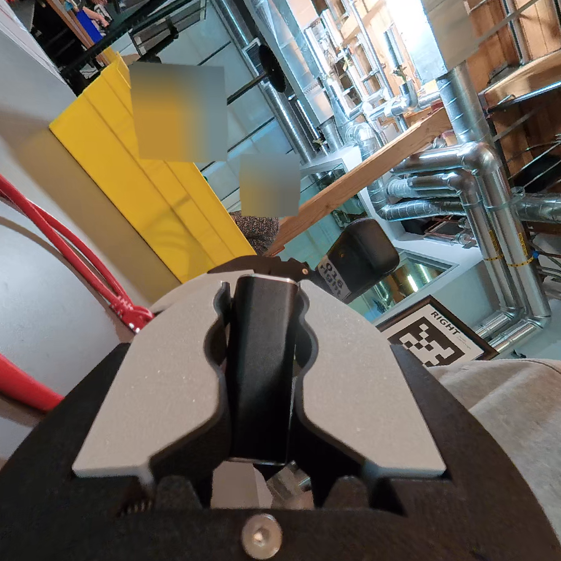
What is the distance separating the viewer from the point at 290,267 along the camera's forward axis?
30.2cm

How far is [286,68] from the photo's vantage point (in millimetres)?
5169

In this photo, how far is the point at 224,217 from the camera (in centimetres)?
41.1

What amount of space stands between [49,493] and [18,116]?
0.355 metres

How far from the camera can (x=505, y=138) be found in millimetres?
3219

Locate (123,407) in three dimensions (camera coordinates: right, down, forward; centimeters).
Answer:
(-3.5, 2.8, 7.1)

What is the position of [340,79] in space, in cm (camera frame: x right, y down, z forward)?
(75.9, -258.1, 470.6)

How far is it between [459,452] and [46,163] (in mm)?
344

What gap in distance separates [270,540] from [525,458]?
358mm

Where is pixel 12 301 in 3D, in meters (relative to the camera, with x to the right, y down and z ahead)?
(-0.118, 0.010, 0.144)

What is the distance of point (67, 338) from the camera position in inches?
6.31

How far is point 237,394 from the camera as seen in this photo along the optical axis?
0.336ft

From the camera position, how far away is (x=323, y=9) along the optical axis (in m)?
4.561

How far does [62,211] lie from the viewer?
0.251 meters

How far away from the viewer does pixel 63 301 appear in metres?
0.178
